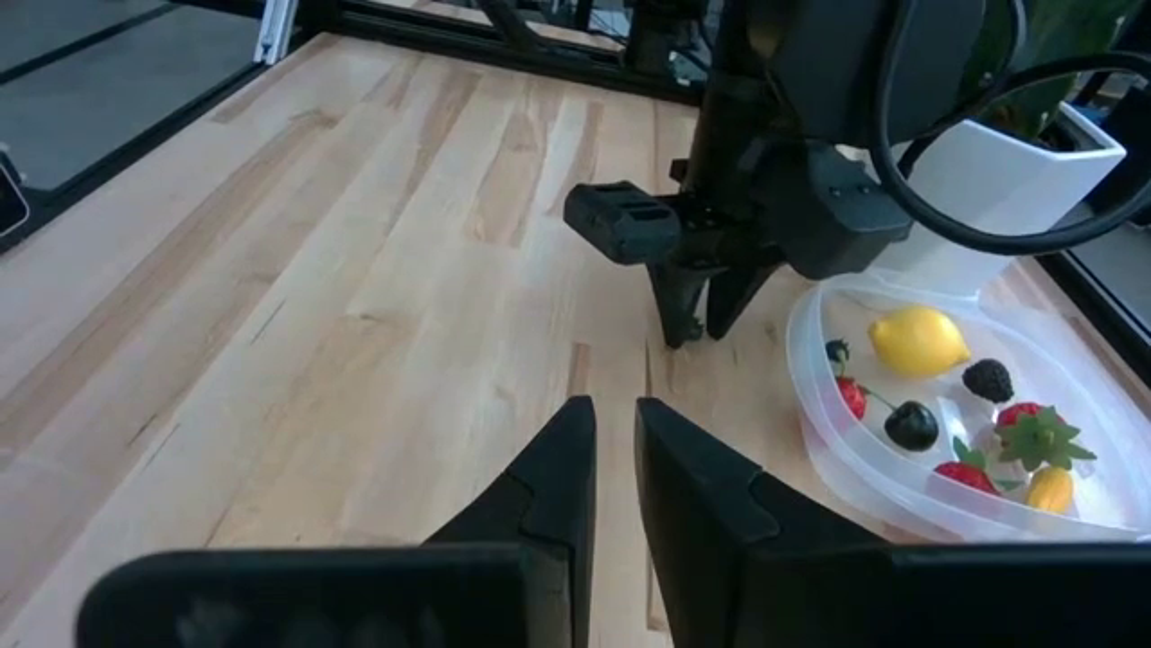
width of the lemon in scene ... 5 cm.
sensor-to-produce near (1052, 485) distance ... 29 cm.
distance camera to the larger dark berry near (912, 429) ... 31 cm.
